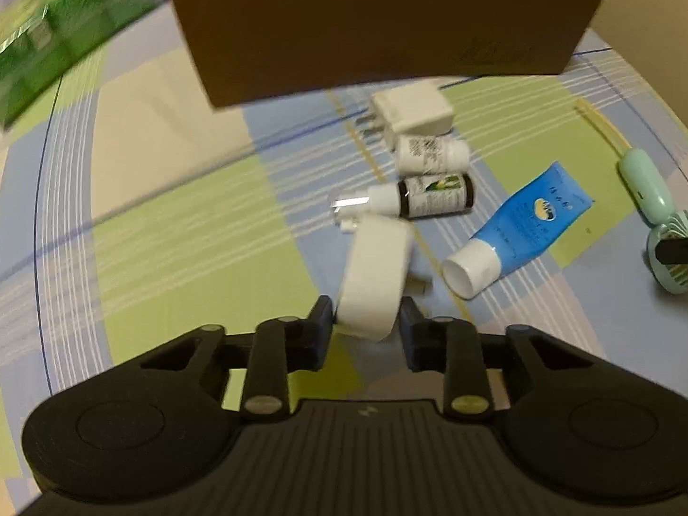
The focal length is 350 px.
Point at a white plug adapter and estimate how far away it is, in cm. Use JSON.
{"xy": [376, 272], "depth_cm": 14.9}
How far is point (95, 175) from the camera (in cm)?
22.9
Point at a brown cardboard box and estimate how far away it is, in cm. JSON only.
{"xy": [376, 21], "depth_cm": 21.9}
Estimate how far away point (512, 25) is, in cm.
23.9
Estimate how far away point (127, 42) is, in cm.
30.7
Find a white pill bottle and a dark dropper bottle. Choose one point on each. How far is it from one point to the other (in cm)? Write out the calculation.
White pill bottle: pixel (433, 154), depth ≈ 21.9 cm
Dark dropper bottle: pixel (424, 198), depth ≈ 20.8 cm
Offset across the image ≈ 3.0 cm
Depth offset = 21.9 − 20.8 = 1.1 cm
Distance = √(offset across the image² + depth offset²) = √(3.0² + 1.1²) = 3.2 cm
